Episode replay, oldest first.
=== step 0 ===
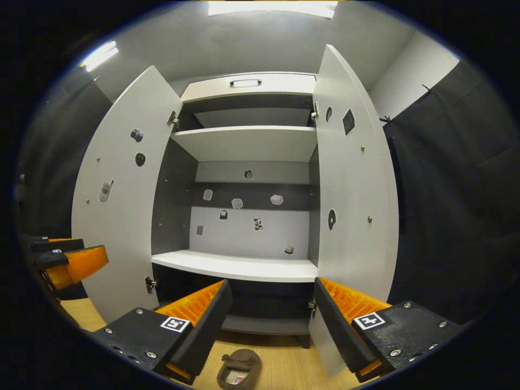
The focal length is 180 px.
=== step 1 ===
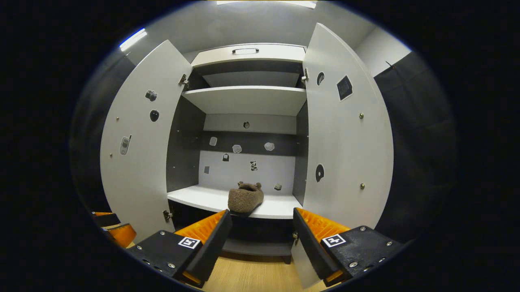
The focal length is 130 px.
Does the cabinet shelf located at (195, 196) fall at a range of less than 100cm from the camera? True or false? True.
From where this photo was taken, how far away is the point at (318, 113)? 27.7cm, roughly.
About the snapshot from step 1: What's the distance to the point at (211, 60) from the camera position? The depth is 39.4cm.
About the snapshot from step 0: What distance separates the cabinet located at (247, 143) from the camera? It's roughly 57.6cm from the lens.
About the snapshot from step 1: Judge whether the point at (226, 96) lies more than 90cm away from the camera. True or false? False.
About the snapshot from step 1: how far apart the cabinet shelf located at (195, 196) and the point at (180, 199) It's about 7.4cm.
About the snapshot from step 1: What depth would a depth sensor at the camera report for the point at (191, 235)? I'd say 7.7cm.
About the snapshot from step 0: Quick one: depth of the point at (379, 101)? Maybe 128.5cm.
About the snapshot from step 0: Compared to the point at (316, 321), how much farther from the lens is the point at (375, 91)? 102.3cm.
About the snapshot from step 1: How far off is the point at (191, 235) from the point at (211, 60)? About 61.5cm.
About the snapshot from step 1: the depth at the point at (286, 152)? Its depth is about 63.7cm.
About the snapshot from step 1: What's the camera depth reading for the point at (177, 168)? About 45.5cm.
